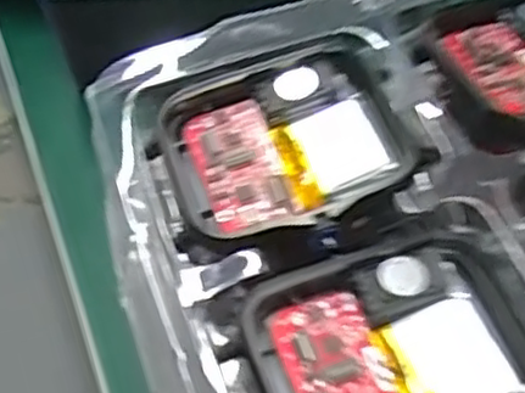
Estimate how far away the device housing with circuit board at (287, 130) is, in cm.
15.4
